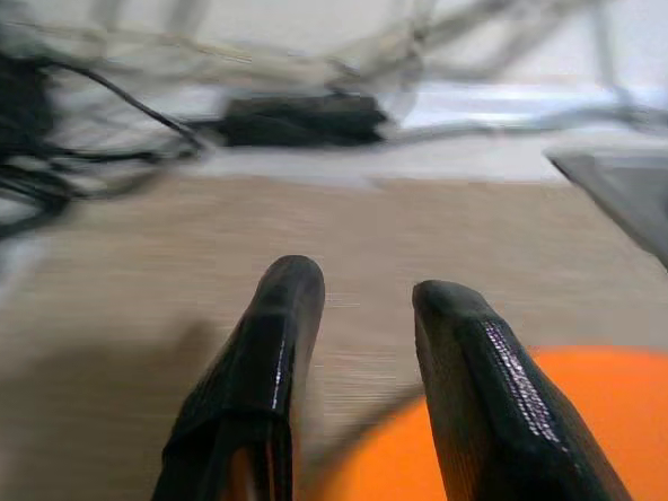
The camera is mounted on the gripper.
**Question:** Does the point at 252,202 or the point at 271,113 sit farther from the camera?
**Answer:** the point at 271,113

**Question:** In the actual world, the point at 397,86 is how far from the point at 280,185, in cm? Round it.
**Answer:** ~16 cm

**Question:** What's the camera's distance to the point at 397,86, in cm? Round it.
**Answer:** Estimated at 41 cm.

